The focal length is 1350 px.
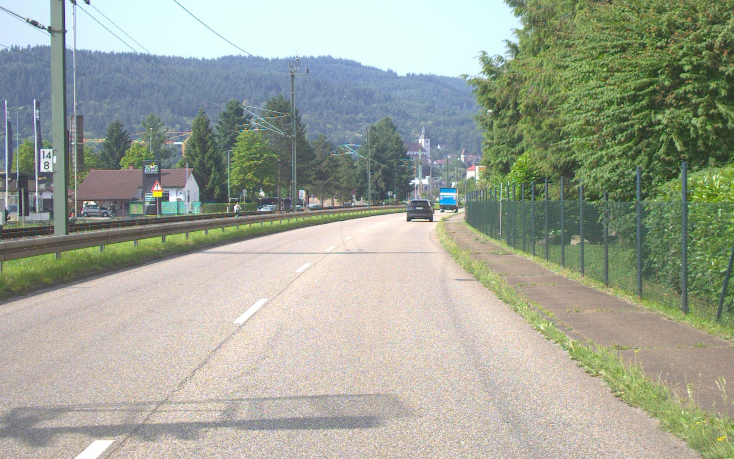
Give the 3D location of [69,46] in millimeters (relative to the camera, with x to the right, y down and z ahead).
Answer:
(-7942, -4844, 35976)

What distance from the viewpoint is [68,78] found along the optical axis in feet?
118

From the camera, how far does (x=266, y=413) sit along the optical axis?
9.66 m

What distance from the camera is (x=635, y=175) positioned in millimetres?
20887

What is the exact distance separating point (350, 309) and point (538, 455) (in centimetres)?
1040

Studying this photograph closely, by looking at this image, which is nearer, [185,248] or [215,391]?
[215,391]

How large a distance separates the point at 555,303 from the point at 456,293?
10.8 feet

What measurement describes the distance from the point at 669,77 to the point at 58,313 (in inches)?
371

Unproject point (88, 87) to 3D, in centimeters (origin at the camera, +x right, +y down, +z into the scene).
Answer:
(-759, -384, 3677)

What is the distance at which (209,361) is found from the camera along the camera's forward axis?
41.4 ft

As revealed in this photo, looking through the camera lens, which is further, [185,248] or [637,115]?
[185,248]

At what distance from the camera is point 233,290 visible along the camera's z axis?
2198 centimetres

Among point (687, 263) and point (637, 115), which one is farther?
point (637, 115)

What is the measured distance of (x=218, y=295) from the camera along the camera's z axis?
2092cm

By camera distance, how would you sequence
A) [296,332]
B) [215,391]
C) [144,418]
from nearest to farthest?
1. [144,418]
2. [215,391]
3. [296,332]

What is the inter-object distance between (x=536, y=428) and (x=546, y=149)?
1082 inches

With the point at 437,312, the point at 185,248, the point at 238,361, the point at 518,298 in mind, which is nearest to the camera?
the point at 238,361

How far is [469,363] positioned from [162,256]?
67.3 ft

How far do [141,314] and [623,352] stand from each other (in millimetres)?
7022

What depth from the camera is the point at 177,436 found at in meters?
8.74

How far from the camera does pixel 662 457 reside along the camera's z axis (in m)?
8.19

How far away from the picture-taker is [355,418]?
943 cm

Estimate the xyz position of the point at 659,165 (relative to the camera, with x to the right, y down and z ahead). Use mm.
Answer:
(4359, -938, 20179)
